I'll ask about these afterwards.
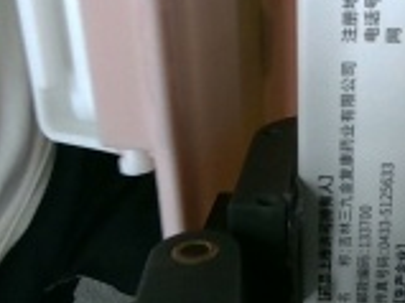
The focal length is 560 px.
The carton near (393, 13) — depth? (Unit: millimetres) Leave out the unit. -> 69
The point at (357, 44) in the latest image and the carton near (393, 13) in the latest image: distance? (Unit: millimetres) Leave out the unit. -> 6
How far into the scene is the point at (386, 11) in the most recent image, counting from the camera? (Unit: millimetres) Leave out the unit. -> 70
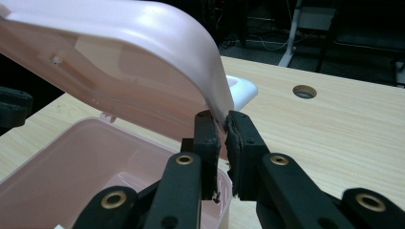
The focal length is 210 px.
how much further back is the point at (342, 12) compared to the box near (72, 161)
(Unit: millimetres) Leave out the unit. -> 768
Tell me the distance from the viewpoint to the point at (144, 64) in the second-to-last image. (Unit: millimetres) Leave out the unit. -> 79
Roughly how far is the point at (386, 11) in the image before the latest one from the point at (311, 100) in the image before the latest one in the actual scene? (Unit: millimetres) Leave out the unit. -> 16
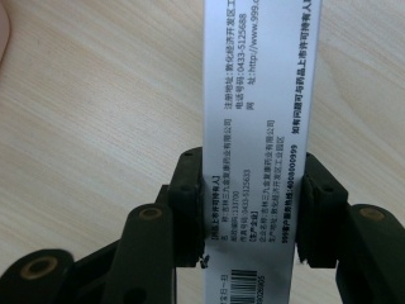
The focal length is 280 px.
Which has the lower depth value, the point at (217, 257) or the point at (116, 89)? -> point at (217, 257)
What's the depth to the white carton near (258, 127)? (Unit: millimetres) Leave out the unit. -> 76
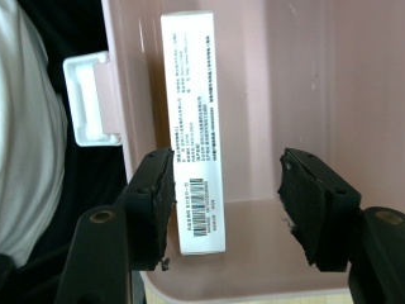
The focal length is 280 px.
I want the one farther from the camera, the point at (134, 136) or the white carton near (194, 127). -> white carton near (194, 127)
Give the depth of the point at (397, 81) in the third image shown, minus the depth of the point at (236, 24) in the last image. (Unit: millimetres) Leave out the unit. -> -84
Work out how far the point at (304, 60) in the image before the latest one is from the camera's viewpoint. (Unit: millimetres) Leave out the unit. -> 70
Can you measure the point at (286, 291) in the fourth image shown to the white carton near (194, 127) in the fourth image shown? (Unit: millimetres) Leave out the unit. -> 101
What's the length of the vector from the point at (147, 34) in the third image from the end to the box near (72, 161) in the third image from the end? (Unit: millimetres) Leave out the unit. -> 261
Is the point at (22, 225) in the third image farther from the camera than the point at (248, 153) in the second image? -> yes
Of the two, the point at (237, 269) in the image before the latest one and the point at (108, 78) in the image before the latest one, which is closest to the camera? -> point at (237, 269) in the image before the latest one
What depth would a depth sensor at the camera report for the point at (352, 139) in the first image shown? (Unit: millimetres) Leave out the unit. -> 76
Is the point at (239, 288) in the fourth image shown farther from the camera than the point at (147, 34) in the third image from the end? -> yes
